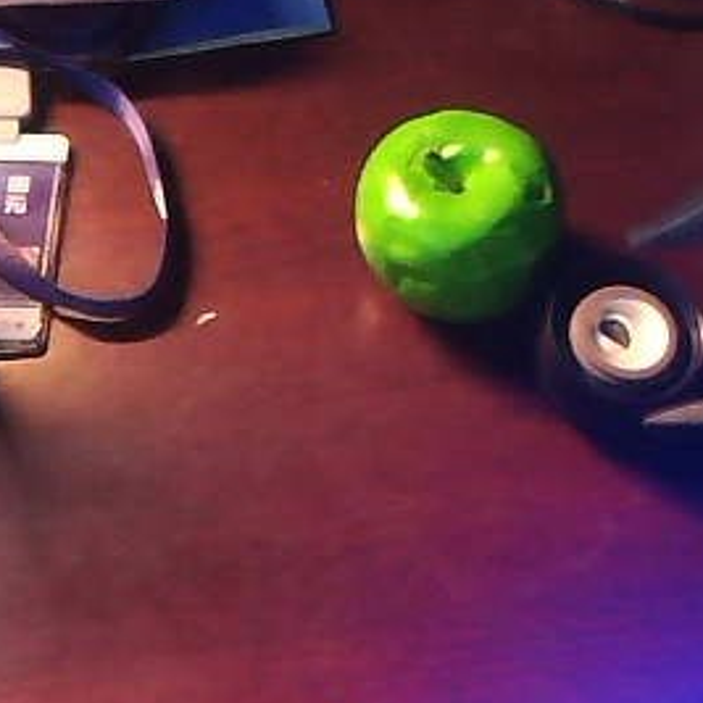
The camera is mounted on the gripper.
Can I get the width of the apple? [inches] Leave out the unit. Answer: 3.1
